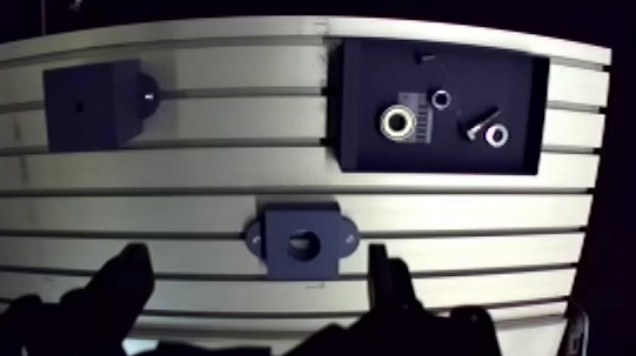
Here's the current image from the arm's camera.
The distance from the camera to the tray at pixel <359, 147> is 44.3 cm.
Seen from the camera, of the square block at pixel <89, 106> and point <550, 51> the further one is point <550, 51>.
The bearing at pixel <396, 122> lies at roughly 43.6 cm from the camera.
